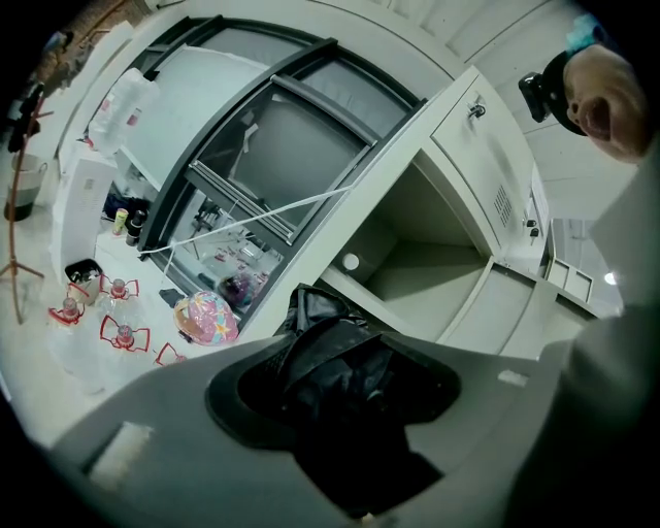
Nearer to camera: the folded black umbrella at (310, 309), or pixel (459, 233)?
the folded black umbrella at (310, 309)
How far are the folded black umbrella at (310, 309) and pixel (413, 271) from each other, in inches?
16.0 in
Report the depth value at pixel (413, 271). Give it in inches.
16.9 in
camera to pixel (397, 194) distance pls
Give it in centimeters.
34.8 cm
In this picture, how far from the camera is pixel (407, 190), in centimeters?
30.4 cm
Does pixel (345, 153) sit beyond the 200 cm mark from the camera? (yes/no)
no
